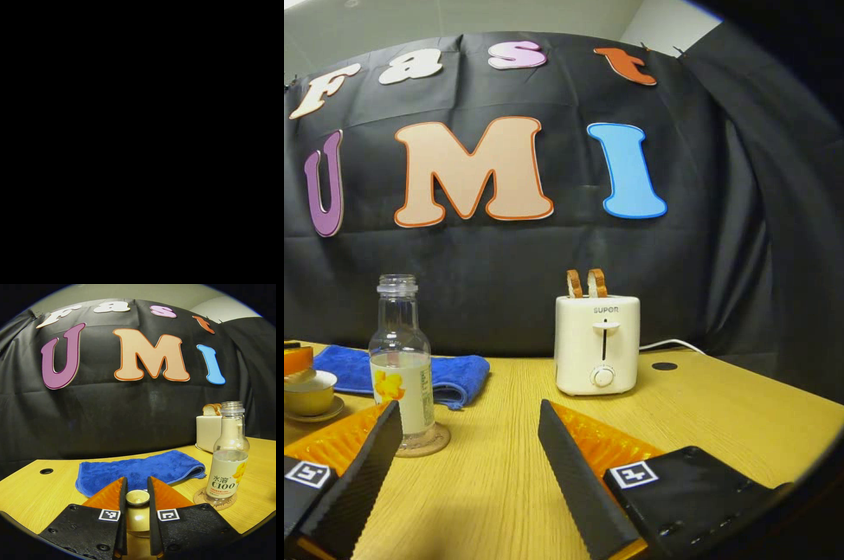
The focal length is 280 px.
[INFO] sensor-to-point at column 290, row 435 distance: 5.7 inches
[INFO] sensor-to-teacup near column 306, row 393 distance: 7.4 inches
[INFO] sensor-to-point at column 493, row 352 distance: 25.1 inches
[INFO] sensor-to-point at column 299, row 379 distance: 7.7 inches
